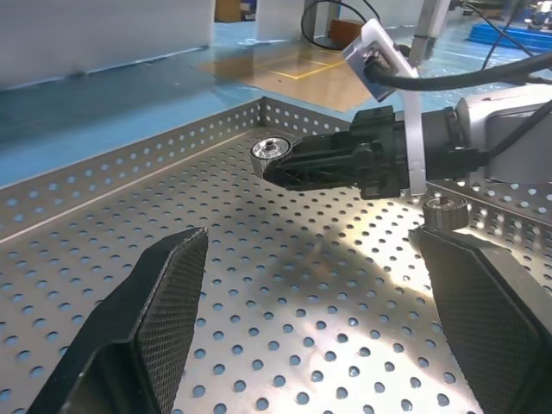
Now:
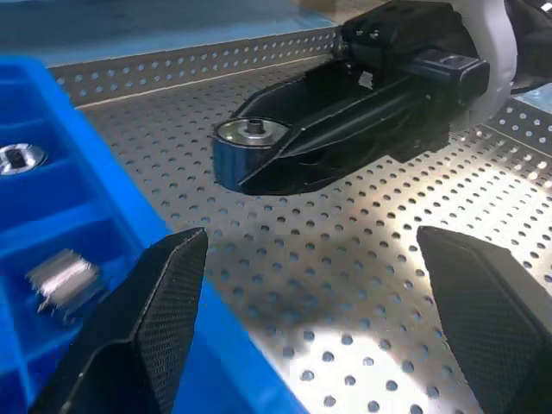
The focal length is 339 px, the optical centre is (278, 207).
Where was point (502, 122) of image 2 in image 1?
[462, 180]
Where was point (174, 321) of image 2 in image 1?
on the gripper
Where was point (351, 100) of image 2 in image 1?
moved
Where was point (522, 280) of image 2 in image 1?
on the gripper
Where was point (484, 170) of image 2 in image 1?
hidden
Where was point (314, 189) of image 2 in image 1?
moved
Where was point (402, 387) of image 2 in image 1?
out of view
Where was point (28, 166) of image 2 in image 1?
out of view
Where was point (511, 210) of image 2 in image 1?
hidden
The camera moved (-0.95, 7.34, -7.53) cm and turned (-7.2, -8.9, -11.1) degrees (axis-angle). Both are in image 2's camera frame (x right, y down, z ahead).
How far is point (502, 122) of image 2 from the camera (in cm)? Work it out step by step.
Match in image 1: (462, 180)
Lens distortion: small
Without the rotation = (462, 180) rotated by (7.2, 8.9, 11.1) degrees = (546, 178)
Shift in y = 178 − 122 = 56 px
Pixels from centre = 178 − 207 = -29 px
Depth = (focal length × move down − pixels from centre × move ahead) ÷ shift = (339 × 7.34 − (-29) × (-7.53)) ÷ 56 = (2488.26 − 218.37) ÷ 56 = 2269.89 ÷ 56 = 40.5 cm
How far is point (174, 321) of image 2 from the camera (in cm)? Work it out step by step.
Match in image 1: it moves with the camera, so can't triangulate
Depth by eye ≈ 7.7 cm
